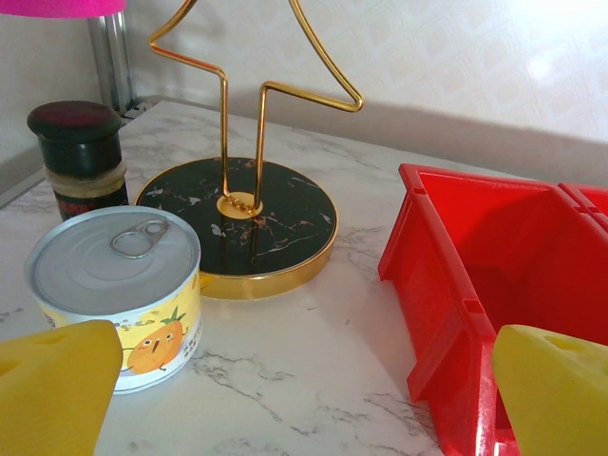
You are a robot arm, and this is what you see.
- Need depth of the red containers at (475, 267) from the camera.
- Its depth is about 29.9 centimetres.
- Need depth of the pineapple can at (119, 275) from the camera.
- Its depth is about 16.5 centimetres.
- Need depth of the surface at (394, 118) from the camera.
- Its depth is about 45.9 centimetres.
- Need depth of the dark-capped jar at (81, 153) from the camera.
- Its depth is about 18.5 centimetres.
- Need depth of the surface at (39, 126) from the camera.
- Its depth is about 17.7 centimetres.
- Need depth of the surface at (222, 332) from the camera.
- Its depth is about 22.1 centimetres.
